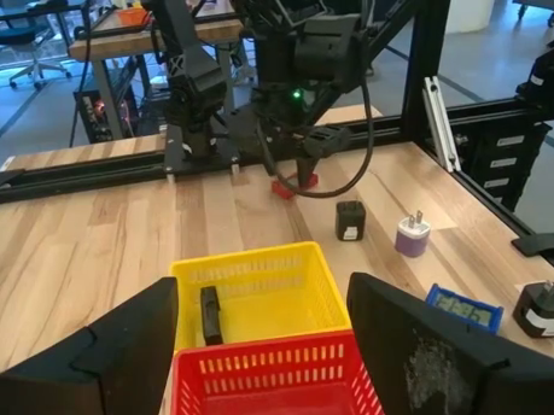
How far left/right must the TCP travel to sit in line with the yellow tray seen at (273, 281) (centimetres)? Right by 3.3 cm.
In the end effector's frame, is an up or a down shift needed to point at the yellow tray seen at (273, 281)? Down.
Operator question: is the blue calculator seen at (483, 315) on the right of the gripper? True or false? True.
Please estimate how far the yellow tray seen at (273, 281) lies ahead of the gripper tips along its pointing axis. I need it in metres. 0.273 m.
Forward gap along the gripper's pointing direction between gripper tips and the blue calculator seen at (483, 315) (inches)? 8.3 in.
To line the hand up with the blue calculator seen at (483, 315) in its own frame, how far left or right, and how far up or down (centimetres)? Right by 22.2 cm and down by 14.9 cm.
